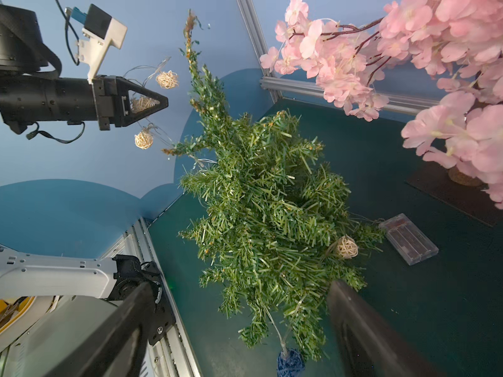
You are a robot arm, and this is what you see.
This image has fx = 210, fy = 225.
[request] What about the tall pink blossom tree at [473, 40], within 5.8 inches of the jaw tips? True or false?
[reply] False.
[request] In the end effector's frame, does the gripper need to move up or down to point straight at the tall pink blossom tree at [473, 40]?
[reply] Up.
